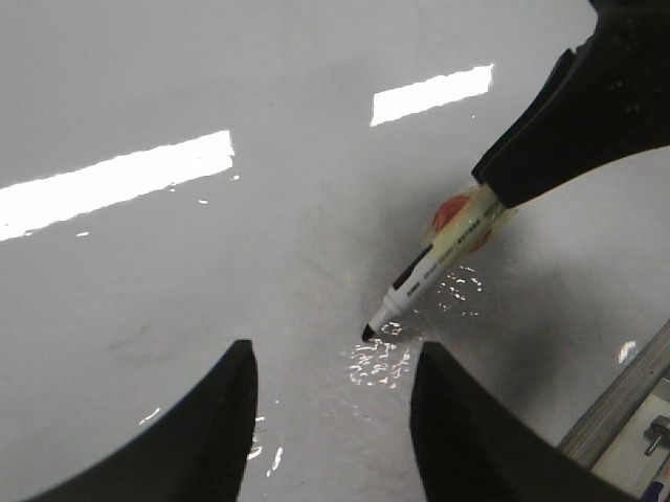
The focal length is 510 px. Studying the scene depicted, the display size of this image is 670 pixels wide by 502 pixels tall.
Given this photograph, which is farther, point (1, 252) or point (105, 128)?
point (105, 128)

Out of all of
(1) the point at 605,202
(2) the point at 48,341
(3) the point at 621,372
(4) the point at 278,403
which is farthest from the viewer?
(1) the point at 605,202

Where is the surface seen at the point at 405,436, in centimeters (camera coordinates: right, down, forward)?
(3.4, 10.0, 25.0)

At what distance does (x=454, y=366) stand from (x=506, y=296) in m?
0.24

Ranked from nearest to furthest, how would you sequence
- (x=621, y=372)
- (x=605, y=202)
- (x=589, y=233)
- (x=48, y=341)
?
(x=48, y=341)
(x=621, y=372)
(x=589, y=233)
(x=605, y=202)

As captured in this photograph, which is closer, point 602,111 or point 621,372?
point 602,111

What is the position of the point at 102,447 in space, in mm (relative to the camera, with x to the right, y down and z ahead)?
(-85, 79, 190)

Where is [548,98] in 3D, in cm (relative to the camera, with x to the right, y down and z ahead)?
(9.7, -6.0, 23.8)

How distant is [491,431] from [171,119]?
0.23 meters

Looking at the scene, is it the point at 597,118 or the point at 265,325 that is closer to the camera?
the point at 597,118

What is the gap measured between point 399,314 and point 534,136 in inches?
4.26

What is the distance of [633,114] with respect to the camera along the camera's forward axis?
20.4 cm

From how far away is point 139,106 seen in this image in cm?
25.3

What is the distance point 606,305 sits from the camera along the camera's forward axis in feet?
1.22

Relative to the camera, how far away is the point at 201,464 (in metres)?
0.07

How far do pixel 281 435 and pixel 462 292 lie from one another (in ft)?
0.46

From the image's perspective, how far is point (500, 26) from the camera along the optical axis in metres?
0.46

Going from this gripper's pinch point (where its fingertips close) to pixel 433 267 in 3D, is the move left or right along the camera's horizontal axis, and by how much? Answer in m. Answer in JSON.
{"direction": "right", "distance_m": 0.049}

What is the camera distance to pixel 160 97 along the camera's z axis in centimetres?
26.0

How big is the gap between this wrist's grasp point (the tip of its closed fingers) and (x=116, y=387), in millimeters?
121

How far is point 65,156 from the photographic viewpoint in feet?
0.74

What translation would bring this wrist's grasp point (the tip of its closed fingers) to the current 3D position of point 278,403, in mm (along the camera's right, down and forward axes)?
(-24, 43, 111)

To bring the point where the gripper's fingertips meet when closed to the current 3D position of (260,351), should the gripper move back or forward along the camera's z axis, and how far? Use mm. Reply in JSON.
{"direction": "forward", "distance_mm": 117}

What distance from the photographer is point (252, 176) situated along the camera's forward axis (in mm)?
269

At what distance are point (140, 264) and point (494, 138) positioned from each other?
0.907ft

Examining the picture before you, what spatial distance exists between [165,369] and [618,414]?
0.27m

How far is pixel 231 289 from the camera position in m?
0.24
